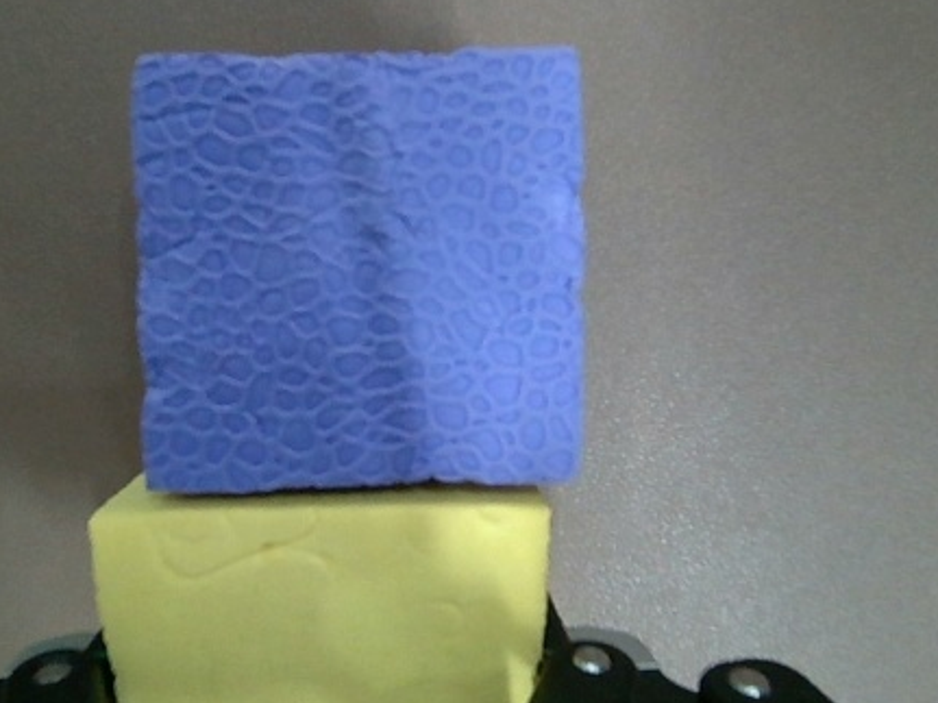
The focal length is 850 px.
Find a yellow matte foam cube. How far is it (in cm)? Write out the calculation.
Pixel: (305, 638)
Opposite edges: (105, 634), (540, 634)
Apparent size = 540 − 105 = 435 px
Actual size ≈ 5.7 cm
Depth = focal length × actual size ÷ apparent size = 850 × 5.7 ÷ 435 = 11.1 cm
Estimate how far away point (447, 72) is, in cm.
11.0
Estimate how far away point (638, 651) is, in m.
0.118
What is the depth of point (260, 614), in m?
0.109
